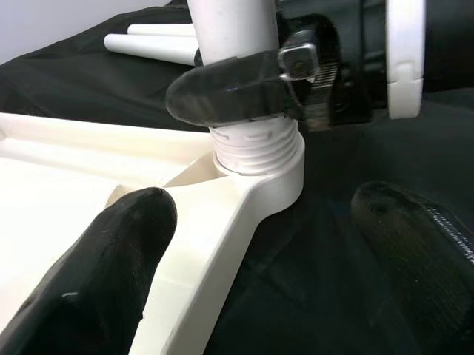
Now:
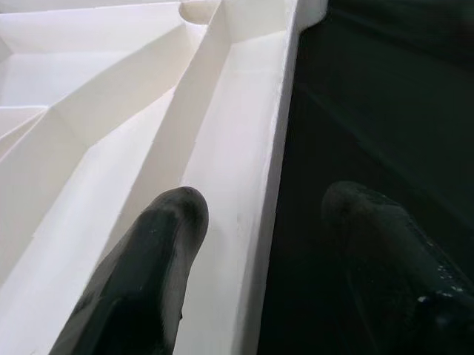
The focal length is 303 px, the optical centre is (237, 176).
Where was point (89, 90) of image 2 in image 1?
out of view
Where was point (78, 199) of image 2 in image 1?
out of view
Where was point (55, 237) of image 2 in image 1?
out of view
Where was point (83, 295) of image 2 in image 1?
on the gripper
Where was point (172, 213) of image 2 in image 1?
on the gripper
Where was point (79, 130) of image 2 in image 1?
out of view
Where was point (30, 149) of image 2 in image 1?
out of view
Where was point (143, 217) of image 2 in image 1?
on the gripper
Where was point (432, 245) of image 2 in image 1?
on the gripper
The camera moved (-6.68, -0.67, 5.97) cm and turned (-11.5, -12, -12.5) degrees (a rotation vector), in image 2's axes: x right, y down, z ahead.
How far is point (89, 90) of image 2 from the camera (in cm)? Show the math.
Same point in image 1: out of view, so can't triangulate
Depth by eye ≈ 18.0 cm
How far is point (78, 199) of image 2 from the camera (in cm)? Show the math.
Same point in image 1: out of view, so can't triangulate
Depth by eye ≈ 16.3 cm
